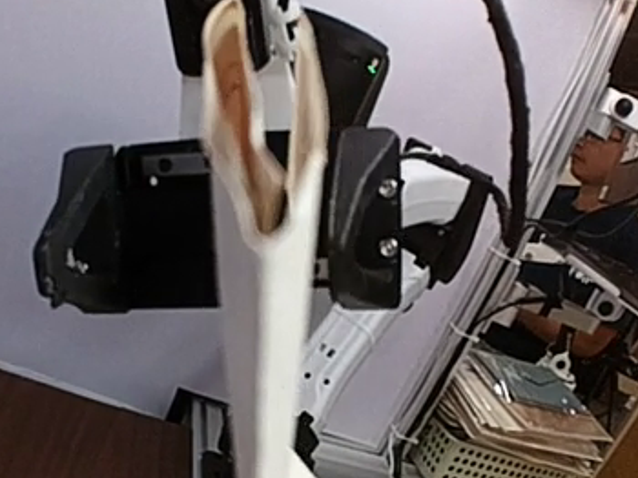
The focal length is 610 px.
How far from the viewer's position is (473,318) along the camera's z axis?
2.571 feet

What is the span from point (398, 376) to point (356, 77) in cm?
58.0

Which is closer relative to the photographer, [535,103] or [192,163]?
[192,163]

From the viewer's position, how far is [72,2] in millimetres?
595

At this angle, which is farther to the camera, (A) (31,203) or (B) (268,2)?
(A) (31,203)

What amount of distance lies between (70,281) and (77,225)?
0.059 feet

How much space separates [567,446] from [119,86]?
29.51 inches

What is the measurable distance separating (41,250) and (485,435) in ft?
2.26

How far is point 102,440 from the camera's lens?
60.9 centimetres

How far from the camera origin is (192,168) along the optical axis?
24.3 cm

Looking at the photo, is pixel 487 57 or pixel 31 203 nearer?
pixel 31 203

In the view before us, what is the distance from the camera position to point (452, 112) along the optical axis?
27.89 inches

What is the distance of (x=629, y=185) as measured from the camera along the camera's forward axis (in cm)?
65.6

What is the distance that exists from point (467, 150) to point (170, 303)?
56.0cm

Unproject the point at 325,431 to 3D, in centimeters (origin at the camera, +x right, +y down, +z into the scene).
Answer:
(1.1, 26.4, 81.7)

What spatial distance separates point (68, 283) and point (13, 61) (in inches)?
21.27

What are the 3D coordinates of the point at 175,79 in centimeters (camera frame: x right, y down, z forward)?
(-15.2, -17.5, 64.1)

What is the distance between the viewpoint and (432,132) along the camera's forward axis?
0.71 m

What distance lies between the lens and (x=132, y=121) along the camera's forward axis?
644mm

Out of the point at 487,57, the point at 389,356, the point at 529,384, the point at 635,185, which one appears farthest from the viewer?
the point at 529,384

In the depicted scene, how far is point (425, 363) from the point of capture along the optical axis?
811 millimetres

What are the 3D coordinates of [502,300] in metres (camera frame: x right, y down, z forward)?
(0.240, 0.076, 0.777)

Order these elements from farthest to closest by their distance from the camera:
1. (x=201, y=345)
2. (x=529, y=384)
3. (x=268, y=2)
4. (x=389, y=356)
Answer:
(x=529, y=384) > (x=389, y=356) > (x=201, y=345) > (x=268, y=2)
